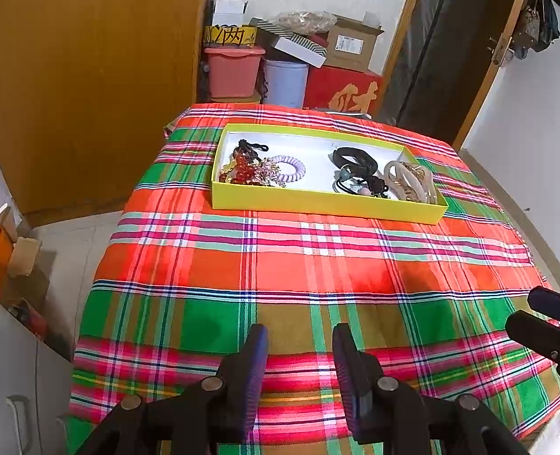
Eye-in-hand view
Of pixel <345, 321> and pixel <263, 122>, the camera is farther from pixel <263, 122>.
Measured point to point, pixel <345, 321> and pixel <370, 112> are 1366 mm apart.
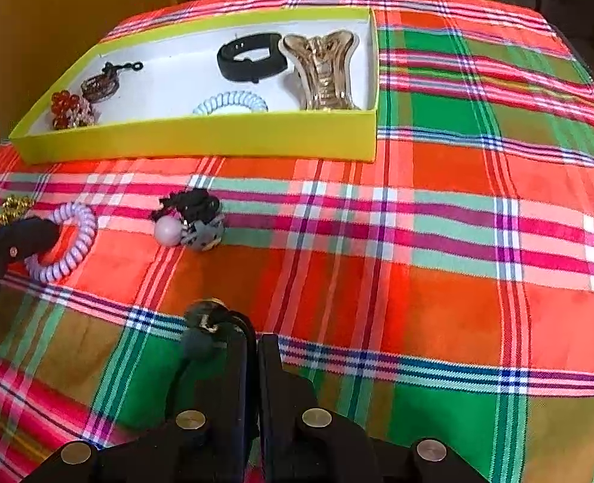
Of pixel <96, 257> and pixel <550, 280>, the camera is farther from pixel <96, 257>.
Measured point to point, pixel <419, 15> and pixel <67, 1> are 775 mm apart.
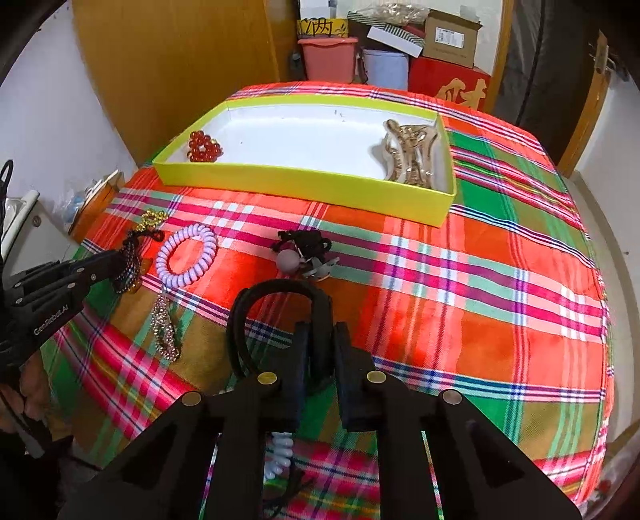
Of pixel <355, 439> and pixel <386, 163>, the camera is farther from pixel <386, 163>.
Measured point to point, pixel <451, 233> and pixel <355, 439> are 154 mm apart.
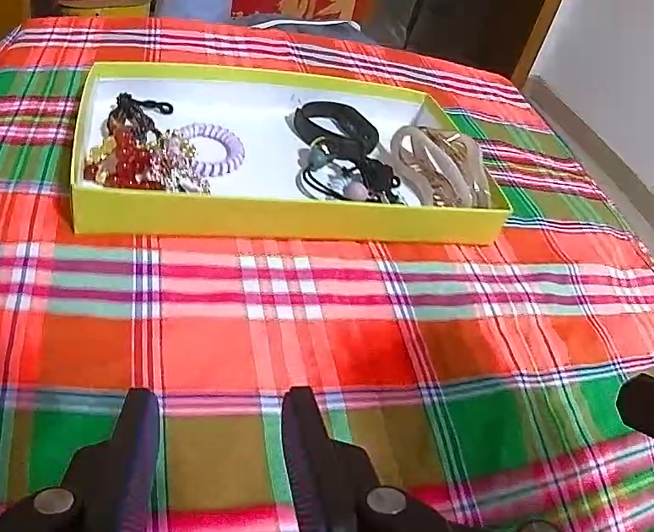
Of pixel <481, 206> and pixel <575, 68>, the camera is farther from pixel <575, 68>.
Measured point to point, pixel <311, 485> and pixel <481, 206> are 290 mm apart.
